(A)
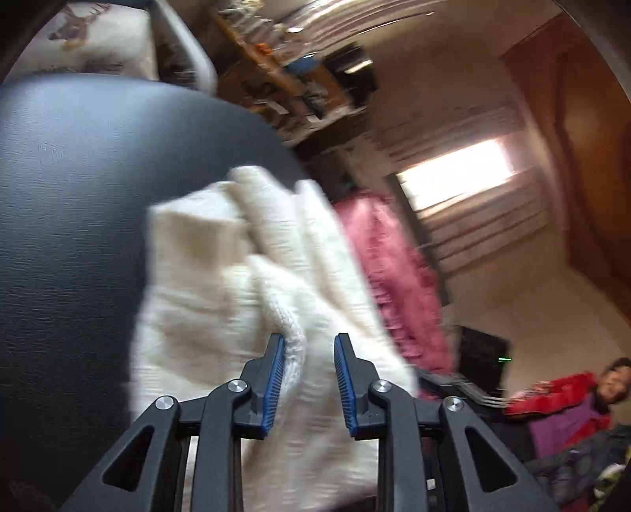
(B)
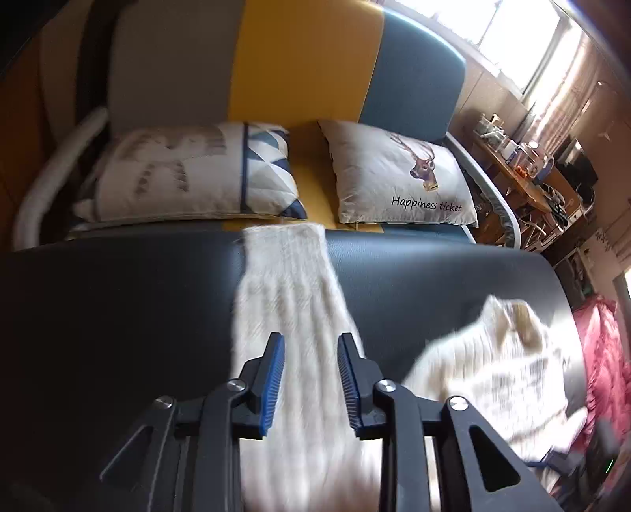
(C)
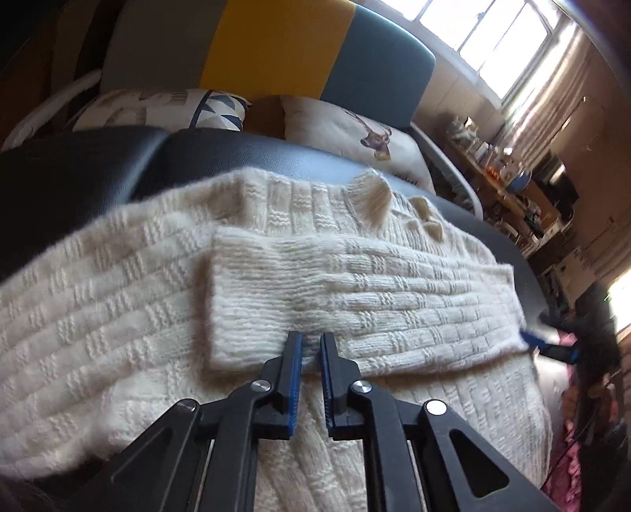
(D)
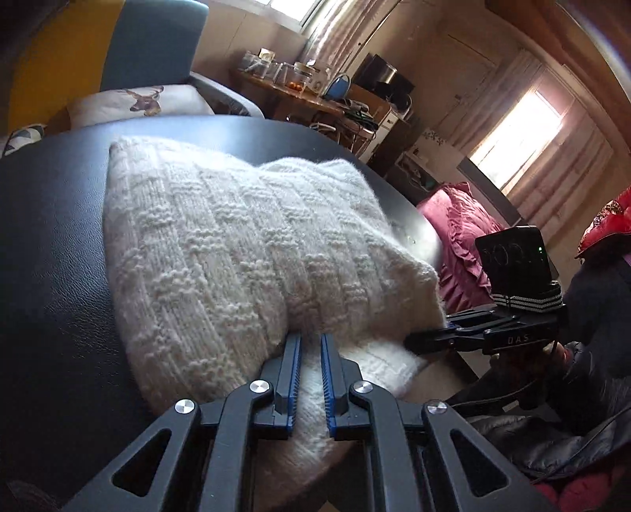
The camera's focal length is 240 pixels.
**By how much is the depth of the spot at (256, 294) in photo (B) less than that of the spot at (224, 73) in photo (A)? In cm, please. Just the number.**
40.7

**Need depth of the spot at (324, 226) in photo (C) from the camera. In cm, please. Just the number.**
18.5

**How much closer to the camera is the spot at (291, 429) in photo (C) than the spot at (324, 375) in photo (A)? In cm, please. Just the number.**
6.7

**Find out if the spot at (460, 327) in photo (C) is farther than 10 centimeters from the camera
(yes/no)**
Yes

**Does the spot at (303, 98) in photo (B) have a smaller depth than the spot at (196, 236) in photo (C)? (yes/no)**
No

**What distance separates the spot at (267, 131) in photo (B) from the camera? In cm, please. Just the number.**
51.1

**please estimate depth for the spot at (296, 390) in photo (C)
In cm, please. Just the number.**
7.9

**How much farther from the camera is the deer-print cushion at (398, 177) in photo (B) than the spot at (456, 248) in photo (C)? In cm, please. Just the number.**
28.4

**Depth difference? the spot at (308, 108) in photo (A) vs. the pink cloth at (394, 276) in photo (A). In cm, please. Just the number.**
29.0

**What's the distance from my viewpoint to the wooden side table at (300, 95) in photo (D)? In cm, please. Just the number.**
97.5

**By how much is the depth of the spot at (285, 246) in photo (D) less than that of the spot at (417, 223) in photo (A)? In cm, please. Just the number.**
269.4

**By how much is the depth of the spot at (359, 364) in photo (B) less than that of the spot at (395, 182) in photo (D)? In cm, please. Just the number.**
245.5

